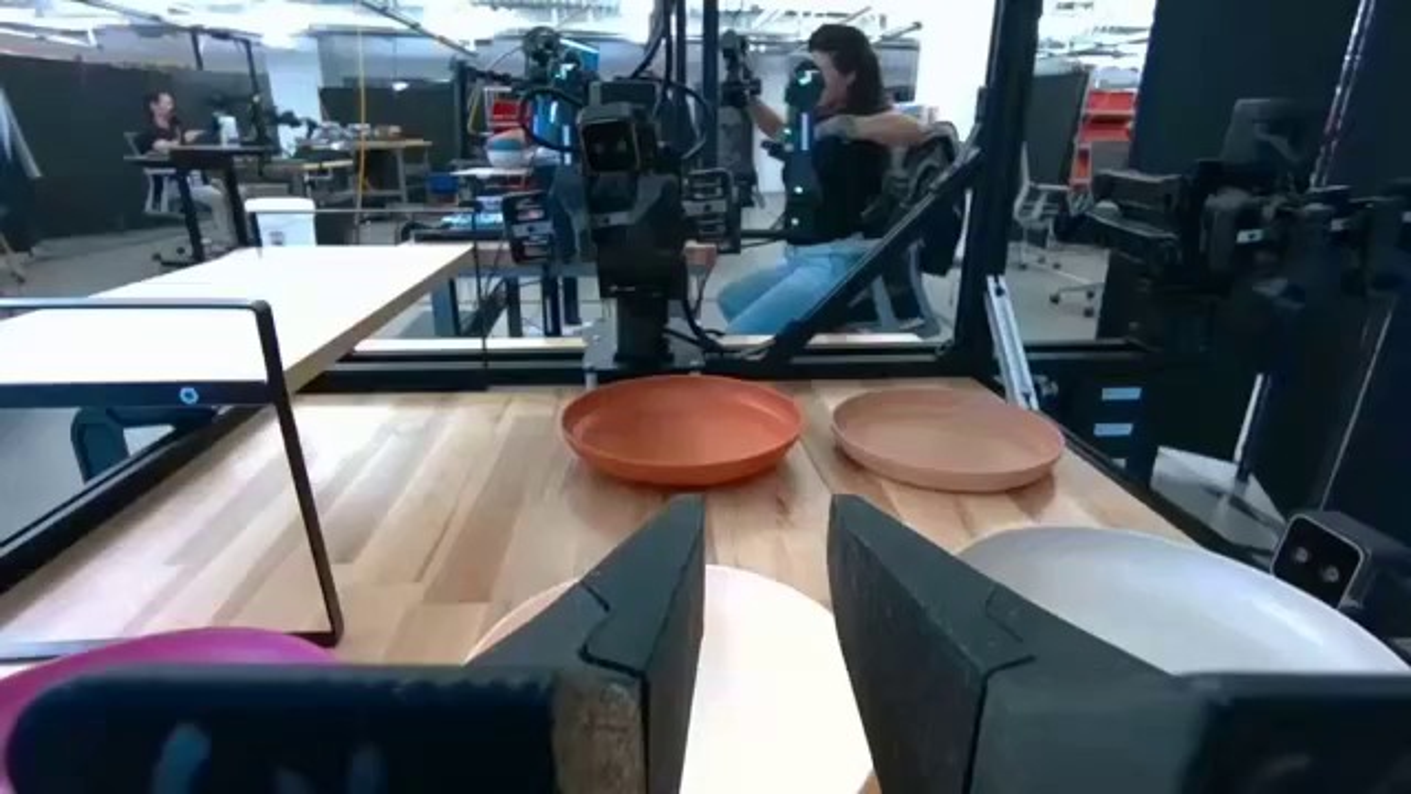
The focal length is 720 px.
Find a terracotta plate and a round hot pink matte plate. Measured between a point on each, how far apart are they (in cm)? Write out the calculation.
Terracotta plate: at (688, 431), depth: about 62.8 cm
Round hot pink matte plate: at (203, 647), depth: about 32.8 cm
Gap in the image plane: about 23.4 cm
Depth gap = 62.8 - 32.8 = 30.0 cm
Total distance = sqrt(gap in the image plane^2 + depth gap^2) = sqrt(23.4^2 + 30.0^2) = 38.0 cm
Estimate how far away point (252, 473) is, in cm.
54.9
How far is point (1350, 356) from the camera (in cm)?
190.4
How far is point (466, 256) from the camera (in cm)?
64.7
